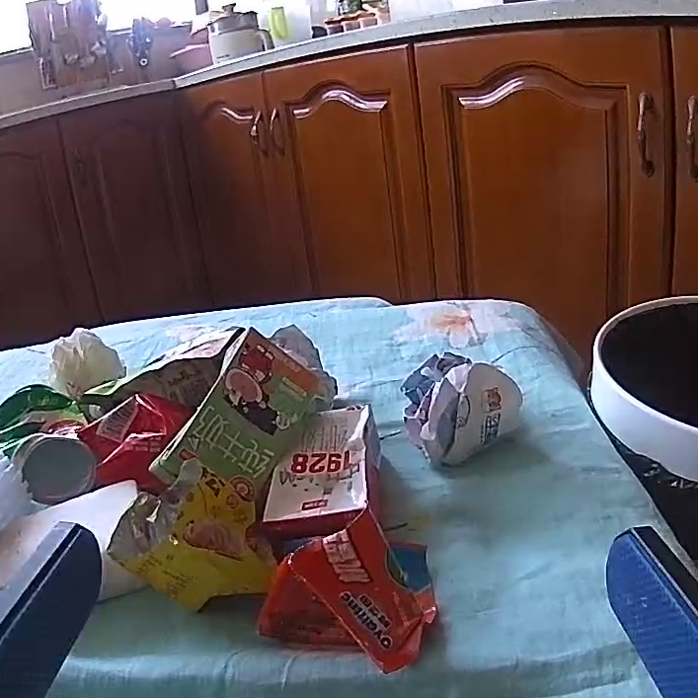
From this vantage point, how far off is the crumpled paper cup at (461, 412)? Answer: about 303 millimeters
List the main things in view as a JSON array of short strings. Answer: ["green carton", "red and white box", "red Ovaltine packet", "yellow wrapper", "crumpled white paper item", "bin with a white rim", "light blue tablecloth", "wooden cabinets", "countertop", "blue gripper jaws"]
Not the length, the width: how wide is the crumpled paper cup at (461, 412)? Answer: about 64 millimeters
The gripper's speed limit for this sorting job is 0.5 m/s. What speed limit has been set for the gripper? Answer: The gripper's speed limit is 0.5 m/s.
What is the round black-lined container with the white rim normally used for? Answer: Holding trash.
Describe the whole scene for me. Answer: A pile of used packaging, including cartons and colourful wrappers, sits on a table covered with a light blue flowered cloth. A bin with a white rim stands to the right, and brown wooden kitchen cabinets line the background. Two blue gripper jaws reach in from the lower corners.
